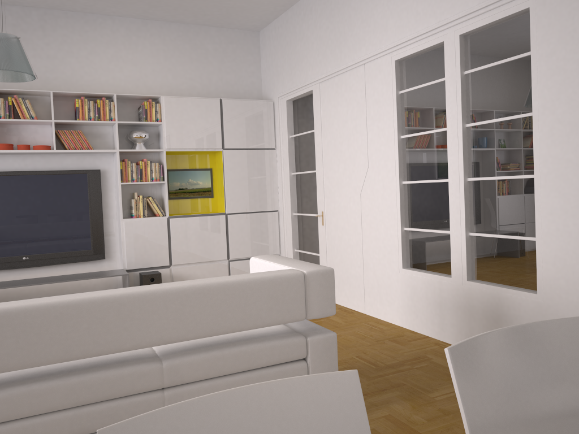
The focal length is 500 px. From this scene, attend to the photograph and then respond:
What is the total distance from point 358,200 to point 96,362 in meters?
3.25

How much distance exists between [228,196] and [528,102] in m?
3.96

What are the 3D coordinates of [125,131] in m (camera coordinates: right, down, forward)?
(-2.01, -0.92, 6.15)

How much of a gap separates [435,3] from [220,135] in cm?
325

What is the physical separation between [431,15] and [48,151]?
13.7 ft

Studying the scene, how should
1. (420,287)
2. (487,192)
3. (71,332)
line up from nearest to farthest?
(71,332) < (487,192) < (420,287)

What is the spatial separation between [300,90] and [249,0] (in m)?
1.19

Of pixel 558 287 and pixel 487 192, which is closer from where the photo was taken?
pixel 558 287

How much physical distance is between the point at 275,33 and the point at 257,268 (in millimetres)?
4288

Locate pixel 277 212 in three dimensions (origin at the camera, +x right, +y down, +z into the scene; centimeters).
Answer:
(-16, 8, 674)

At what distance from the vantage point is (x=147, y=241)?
19.6 feet

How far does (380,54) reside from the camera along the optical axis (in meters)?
4.55

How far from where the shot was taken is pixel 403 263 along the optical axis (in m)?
4.48

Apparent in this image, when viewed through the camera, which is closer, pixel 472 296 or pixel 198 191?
pixel 472 296

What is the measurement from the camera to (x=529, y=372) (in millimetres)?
1178

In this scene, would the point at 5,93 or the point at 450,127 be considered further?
the point at 5,93

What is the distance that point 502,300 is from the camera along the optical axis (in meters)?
3.49

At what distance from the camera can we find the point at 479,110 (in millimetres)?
3645

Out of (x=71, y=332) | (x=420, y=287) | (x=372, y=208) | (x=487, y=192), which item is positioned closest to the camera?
(x=71, y=332)

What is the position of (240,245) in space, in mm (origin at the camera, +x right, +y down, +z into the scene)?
(-635, 507, 6505)

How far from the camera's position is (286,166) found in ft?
21.1

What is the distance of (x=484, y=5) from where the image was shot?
11.3 ft

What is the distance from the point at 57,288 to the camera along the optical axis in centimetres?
583
